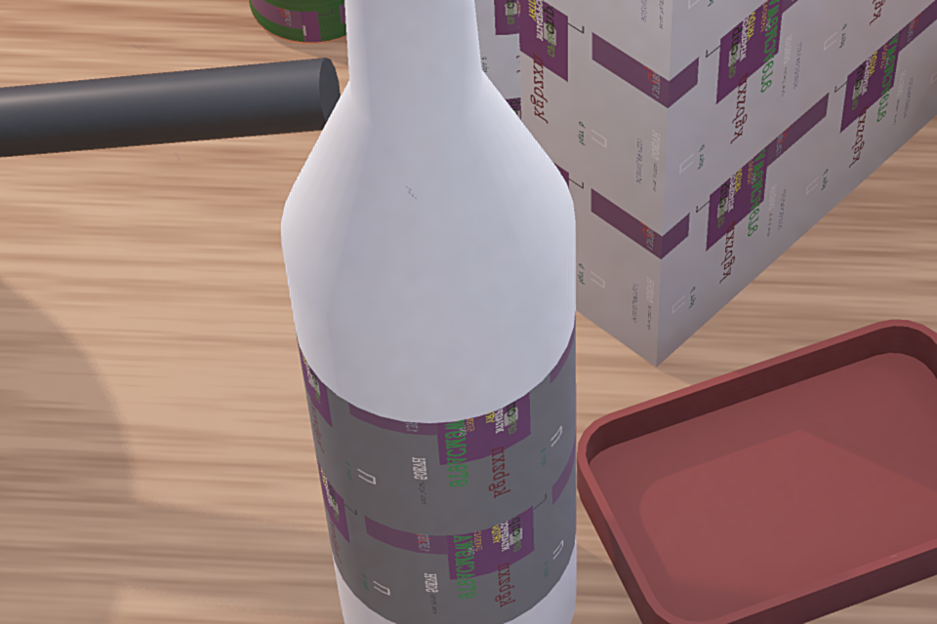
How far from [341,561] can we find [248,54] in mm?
274

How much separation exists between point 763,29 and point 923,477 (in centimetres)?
16.2

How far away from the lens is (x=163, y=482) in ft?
2.493

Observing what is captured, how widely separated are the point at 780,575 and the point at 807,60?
0.548 ft

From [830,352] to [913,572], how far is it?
0.085m

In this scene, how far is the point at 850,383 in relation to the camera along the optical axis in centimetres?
77.0

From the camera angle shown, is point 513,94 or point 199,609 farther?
point 513,94

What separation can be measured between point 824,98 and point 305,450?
0.212 metres

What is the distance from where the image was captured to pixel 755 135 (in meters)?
0.735

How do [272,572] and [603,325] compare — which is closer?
[272,572]

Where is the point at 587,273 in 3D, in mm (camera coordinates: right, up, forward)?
(41, 13, 775)

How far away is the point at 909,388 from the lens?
2.519 ft

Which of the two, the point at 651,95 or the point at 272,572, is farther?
the point at 272,572

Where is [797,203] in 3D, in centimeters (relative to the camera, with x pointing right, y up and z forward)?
(11.6, 3.8, 79.4)

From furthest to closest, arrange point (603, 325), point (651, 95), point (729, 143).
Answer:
point (603, 325)
point (729, 143)
point (651, 95)

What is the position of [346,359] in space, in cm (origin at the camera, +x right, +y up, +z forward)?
(-3.1, -1.2, 57.6)

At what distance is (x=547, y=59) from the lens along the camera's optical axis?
2.328 ft

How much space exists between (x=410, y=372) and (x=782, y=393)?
233 millimetres

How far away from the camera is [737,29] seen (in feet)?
2.239

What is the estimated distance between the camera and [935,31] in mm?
801

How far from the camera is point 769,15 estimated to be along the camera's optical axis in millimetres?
693

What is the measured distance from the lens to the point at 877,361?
2.544 ft

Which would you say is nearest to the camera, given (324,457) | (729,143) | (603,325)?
(324,457)
